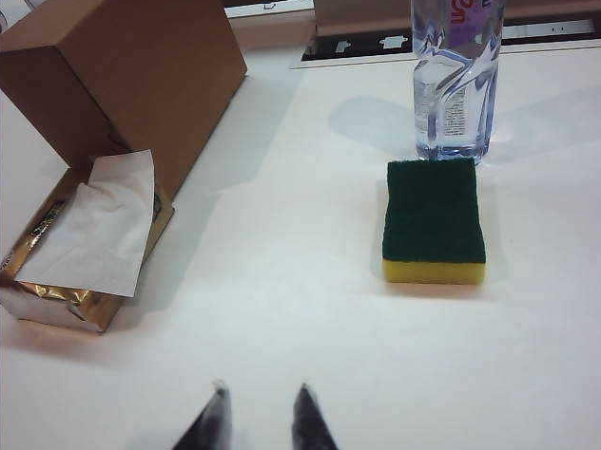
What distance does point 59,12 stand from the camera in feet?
1.163

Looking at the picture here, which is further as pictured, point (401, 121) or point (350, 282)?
point (401, 121)

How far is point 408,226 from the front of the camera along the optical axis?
321 mm

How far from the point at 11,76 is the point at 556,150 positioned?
1.492ft

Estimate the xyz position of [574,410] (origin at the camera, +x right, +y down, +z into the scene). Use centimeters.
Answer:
(15.7, 10.6, 24.6)

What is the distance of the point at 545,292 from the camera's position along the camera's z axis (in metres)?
0.294

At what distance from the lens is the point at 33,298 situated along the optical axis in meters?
0.333

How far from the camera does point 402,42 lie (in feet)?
1.766

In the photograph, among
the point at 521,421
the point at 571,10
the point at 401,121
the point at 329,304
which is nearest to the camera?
the point at 521,421

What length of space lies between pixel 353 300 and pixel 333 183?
12.7 centimetres

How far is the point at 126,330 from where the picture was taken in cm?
35.4

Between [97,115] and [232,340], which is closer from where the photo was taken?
[232,340]

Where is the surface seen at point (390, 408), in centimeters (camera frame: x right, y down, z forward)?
(5.6, 11.4, 27.0)

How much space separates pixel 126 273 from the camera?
1.122 feet

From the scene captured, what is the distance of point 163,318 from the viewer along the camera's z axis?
35.4cm

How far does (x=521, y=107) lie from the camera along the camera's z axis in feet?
1.357

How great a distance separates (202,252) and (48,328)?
0.142 meters

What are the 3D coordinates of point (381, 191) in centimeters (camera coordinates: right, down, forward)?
(7.3, -3.0, 38.7)

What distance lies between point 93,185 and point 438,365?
314mm

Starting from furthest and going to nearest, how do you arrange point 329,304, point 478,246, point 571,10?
1. point 571,10
2. point 329,304
3. point 478,246

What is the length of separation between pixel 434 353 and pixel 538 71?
328 millimetres

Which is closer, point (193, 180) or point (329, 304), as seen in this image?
point (329, 304)

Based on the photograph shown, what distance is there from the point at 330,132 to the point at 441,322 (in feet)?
0.783
